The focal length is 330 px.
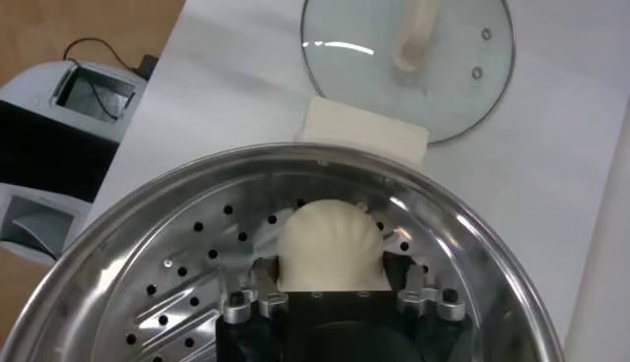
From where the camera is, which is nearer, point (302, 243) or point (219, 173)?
point (219, 173)

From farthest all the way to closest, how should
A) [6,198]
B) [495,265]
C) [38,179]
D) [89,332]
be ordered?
[6,198] → [38,179] → [89,332] → [495,265]

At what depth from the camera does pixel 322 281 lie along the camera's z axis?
0.211m

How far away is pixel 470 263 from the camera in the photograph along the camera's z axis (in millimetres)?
200

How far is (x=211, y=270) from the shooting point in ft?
0.781

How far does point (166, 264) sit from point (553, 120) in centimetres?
48.2

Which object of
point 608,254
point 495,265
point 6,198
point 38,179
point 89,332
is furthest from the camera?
point 6,198

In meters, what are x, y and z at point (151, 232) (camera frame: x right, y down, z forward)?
(-0.114, 0.031, 0.221)

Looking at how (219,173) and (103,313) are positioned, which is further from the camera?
(103,313)

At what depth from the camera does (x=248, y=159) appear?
0.179 metres

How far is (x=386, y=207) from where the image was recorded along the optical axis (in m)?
0.225

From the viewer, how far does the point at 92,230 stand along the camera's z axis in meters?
0.167

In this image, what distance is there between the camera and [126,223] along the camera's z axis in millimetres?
182

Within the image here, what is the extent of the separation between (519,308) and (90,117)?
1023 millimetres

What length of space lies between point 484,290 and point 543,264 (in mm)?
276

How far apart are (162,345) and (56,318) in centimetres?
7.4

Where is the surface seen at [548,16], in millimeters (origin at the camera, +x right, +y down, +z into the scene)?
(313, -231, 434)

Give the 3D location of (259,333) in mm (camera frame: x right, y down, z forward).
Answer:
(-25, 64, 141)

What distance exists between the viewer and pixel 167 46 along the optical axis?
0.407m

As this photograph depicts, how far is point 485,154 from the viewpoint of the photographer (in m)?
0.411

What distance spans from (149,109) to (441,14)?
38.9cm

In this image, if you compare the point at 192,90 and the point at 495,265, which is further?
the point at 192,90

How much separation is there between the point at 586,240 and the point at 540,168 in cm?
10.7
